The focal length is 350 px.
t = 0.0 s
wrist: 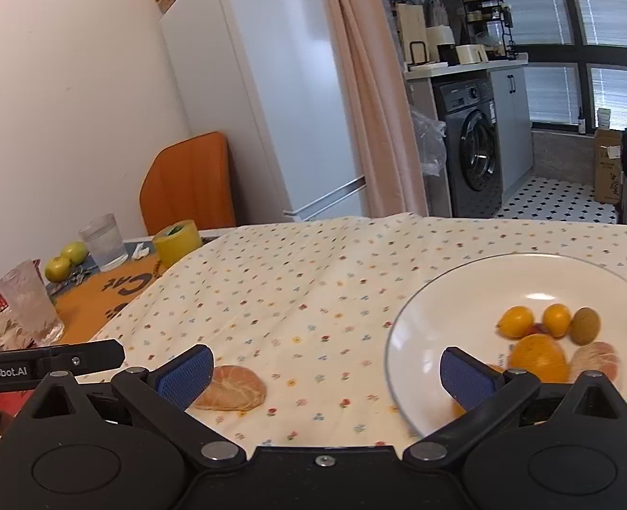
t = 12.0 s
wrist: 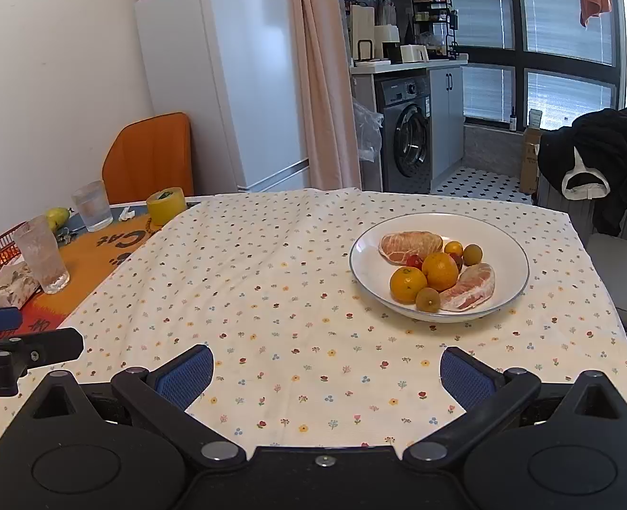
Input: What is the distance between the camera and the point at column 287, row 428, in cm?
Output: I'd estimate 26.7cm.
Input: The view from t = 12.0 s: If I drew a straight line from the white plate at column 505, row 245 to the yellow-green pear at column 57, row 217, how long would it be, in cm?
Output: 98.7cm
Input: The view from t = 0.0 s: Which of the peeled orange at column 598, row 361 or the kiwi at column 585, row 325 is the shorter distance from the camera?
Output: The peeled orange is nearer the lens.
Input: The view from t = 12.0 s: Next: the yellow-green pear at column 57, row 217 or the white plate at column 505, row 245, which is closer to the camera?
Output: It looks like the white plate is nearer.
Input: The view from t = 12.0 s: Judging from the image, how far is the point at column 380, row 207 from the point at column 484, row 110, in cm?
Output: Around 251.1cm.
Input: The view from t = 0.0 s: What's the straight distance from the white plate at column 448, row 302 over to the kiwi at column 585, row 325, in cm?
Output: Around 11.2cm.
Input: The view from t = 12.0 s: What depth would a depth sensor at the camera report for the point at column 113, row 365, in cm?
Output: Depth: 34.9cm.
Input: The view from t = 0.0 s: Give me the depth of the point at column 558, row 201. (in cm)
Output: The camera is 186.3cm from the point at column 558, row 201.
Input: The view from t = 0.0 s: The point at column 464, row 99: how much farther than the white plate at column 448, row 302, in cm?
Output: 123.7cm behind.
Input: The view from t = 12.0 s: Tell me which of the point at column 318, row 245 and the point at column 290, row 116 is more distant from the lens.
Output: The point at column 290, row 116 is deeper.
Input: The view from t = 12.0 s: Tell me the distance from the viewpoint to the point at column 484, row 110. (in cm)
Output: Looks like 246.3cm.
